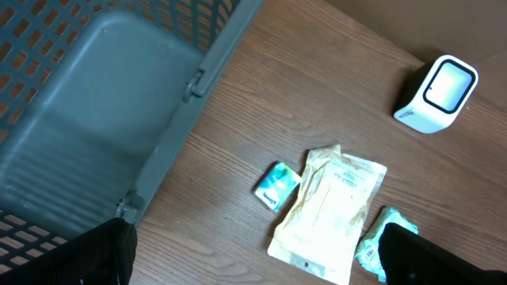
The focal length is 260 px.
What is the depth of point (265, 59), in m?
0.50
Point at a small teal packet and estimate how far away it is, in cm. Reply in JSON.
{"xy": [280, 181], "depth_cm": 44.0}
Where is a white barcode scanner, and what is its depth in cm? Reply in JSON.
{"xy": [442, 82], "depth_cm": 45.8}
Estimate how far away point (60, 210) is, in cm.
38.8
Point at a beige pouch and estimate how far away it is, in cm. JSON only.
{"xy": [318, 233], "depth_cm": 43.6}
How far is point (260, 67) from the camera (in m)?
0.49
